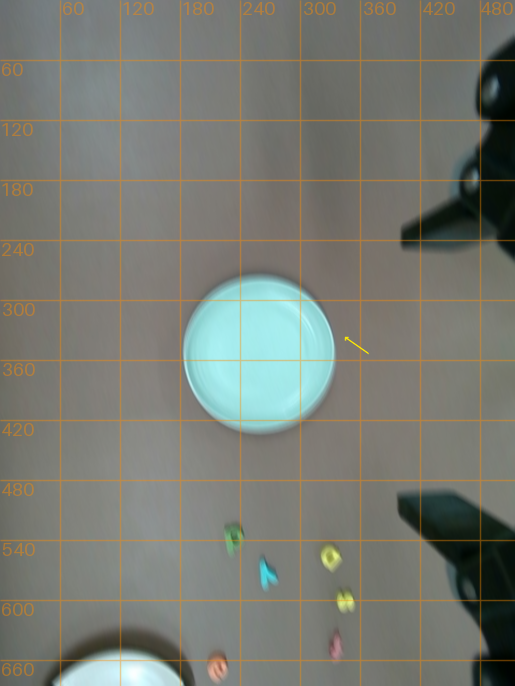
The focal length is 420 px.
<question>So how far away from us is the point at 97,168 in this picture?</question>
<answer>Approximately 52.5 centimetres.</answer>
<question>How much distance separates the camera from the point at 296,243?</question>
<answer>Approximately 56.9 centimetres.</answer>
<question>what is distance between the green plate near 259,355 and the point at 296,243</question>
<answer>Approximately 16.1 centimetres.</answer>
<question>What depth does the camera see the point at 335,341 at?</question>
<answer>Approximately 58.0 centimetres.</answer>
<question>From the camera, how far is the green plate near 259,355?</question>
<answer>Approximately 55.9 centimetres.</answer>
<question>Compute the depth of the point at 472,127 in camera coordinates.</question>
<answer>Approximately 60.8 centimetres.</answer>
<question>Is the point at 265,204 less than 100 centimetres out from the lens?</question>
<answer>Yes.</answer>
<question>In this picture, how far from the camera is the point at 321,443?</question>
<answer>Approximately 58.0 centimetres.</answer>
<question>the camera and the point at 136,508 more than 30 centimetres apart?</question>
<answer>Yes.</answer>
